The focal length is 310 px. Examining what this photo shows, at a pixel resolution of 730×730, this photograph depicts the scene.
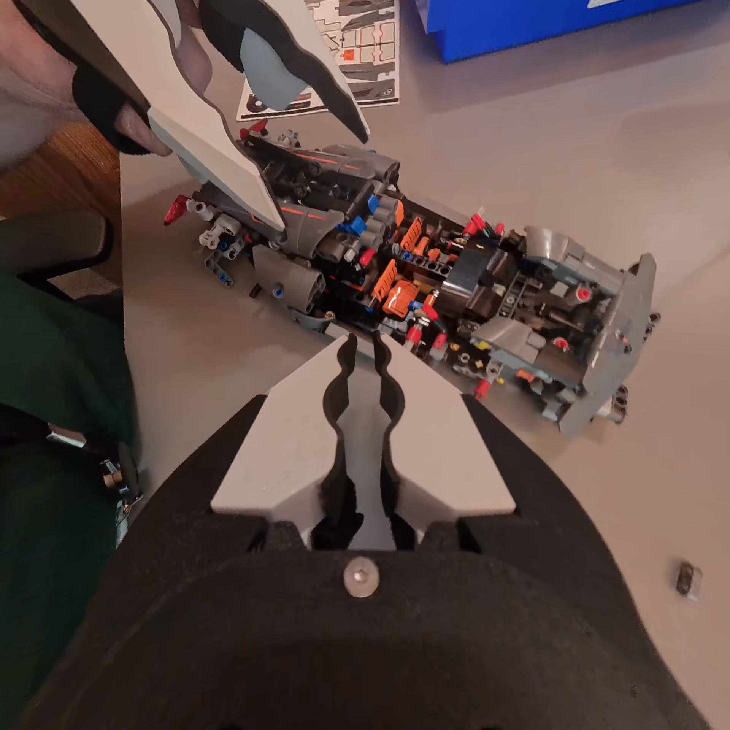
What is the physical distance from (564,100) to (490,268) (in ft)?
0.660

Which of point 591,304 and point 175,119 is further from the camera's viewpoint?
point 591,304

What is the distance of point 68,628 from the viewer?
14.8cm

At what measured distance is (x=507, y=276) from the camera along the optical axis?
0.552 feet

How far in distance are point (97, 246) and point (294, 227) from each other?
1.102 ft

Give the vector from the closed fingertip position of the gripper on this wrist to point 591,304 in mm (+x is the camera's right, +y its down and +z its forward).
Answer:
(127, -19, 20)

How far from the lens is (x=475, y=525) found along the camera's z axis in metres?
0.061

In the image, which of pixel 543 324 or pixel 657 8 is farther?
pixel 657 8

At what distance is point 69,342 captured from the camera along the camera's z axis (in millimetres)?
194

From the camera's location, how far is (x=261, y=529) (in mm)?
60

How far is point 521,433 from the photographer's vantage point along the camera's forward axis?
0.591 ft

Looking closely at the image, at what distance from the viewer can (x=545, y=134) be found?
0.783 ft

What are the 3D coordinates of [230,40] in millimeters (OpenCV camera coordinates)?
(-70, -170, 160)

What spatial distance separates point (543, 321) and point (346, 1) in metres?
0.399

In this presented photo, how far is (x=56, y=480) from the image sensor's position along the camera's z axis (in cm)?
16.0

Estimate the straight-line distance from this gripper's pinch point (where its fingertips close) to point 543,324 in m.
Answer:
0.095

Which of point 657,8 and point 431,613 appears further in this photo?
point 657,8

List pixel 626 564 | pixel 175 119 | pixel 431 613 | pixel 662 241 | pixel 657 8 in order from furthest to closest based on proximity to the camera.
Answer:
pixel 657 8 > pixel 662 241 > pixel 626 564 > pixel 175 119 > pixel 431 613

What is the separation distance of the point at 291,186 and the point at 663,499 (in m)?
0.260

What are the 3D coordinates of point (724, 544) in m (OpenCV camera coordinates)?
(0.180, 0.090, 0.153)

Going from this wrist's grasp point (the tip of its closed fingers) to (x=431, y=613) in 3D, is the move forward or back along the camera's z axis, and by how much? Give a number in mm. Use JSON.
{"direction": "back", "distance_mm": 107}

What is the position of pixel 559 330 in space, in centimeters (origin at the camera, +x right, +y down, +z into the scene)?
(10.6, -1.9, 16.8)

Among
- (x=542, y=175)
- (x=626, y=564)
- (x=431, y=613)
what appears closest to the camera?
(x=431, y=613)

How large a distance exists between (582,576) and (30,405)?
0.236 m

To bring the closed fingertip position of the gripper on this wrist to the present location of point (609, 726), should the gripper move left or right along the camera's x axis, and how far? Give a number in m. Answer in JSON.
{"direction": "right", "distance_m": 0.029}

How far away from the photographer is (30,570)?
14.0 centimetres

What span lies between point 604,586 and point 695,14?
451mm
